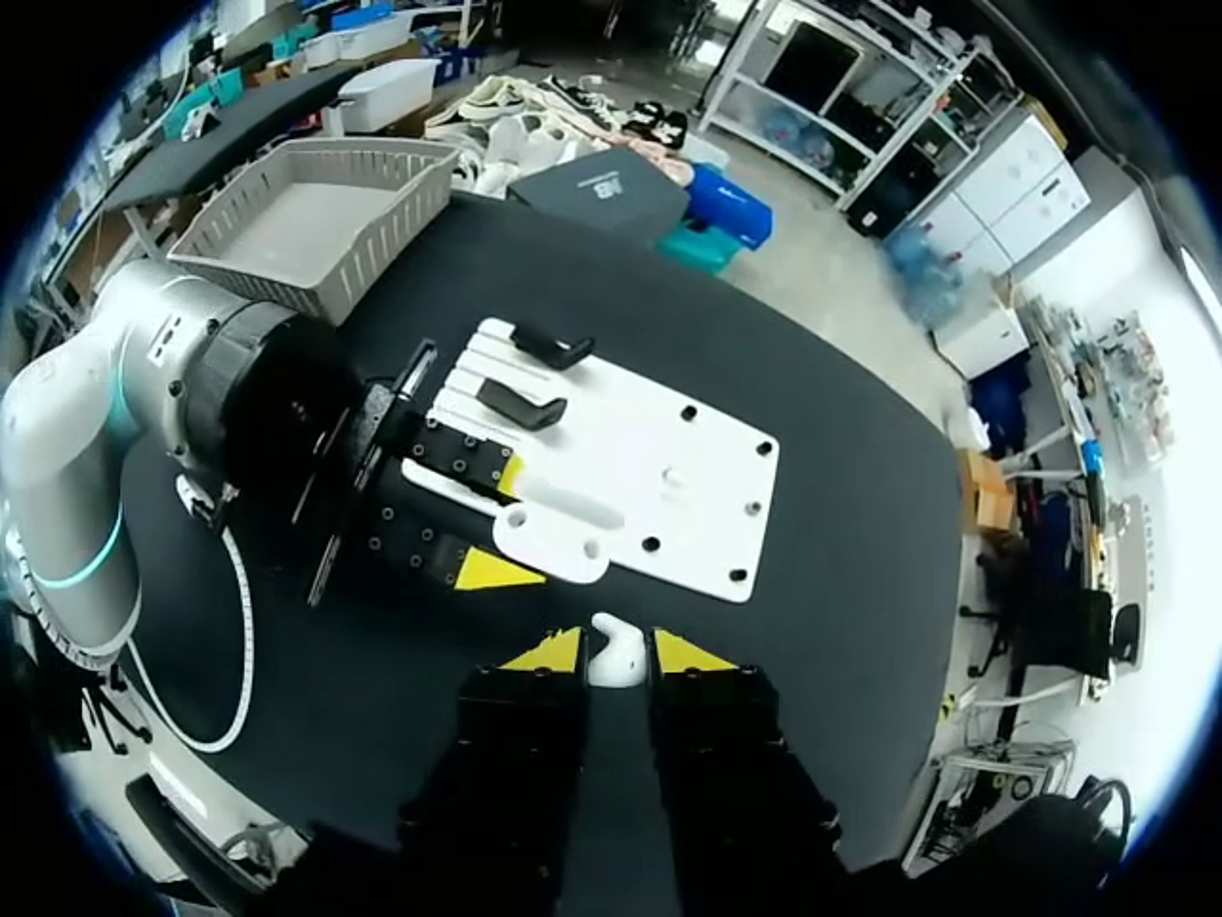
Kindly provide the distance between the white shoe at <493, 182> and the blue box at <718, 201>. Around 74 cm
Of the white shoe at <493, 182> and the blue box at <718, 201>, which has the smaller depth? The white shoe
